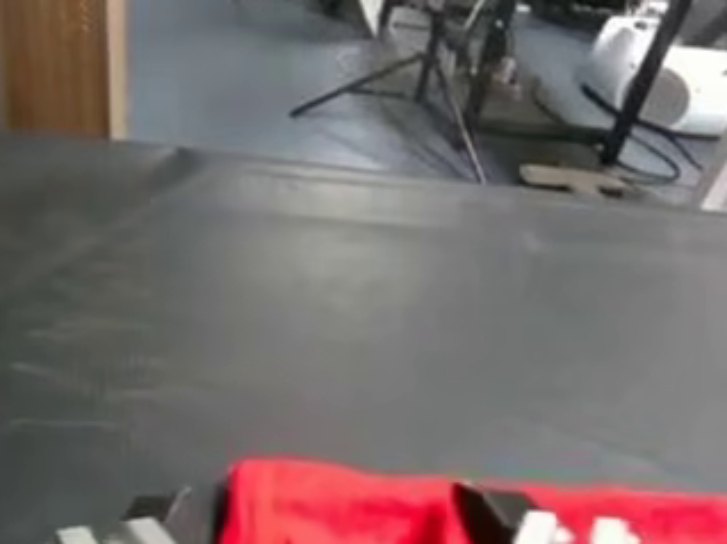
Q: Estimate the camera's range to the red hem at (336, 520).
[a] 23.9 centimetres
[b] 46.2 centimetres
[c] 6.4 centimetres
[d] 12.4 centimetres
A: [a]
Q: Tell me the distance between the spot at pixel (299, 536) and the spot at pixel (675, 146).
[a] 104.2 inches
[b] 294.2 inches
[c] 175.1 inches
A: [a]
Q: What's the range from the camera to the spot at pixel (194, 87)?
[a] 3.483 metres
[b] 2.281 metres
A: [b]
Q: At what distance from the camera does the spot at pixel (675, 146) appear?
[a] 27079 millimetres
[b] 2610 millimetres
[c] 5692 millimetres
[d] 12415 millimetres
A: [b]
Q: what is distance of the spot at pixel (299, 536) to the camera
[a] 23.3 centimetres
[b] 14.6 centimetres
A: [a]
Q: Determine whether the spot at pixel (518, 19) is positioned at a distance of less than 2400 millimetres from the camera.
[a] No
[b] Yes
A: [a]
